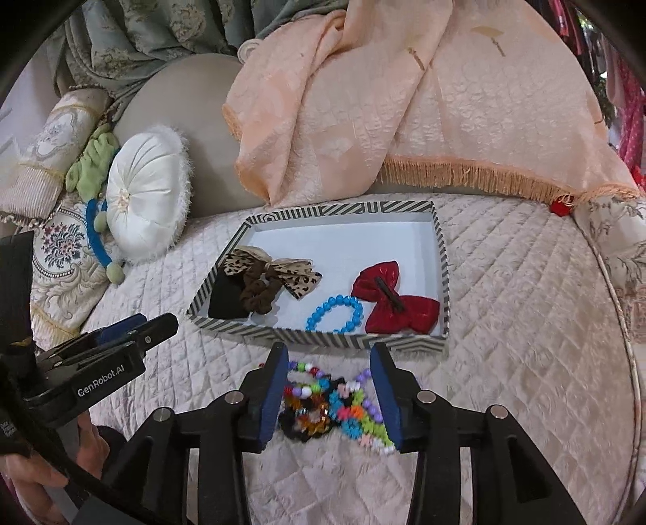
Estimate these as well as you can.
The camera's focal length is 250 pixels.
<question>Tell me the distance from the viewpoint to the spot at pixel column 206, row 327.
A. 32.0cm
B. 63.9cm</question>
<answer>A. 32.0cm</answer>
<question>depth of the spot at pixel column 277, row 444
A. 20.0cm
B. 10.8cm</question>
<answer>A. 20.0cm</answer>
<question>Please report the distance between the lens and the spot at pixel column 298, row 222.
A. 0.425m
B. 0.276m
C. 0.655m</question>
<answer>A. 0.425m</answer>
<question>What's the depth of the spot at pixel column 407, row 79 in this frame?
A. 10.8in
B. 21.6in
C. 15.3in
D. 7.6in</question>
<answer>A. 10.8in</answer>
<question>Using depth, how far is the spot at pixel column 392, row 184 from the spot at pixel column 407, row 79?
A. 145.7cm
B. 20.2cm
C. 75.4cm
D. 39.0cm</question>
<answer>B. 20.2cm</answer>
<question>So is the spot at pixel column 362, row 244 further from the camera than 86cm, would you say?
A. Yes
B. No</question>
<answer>B. No</answer>
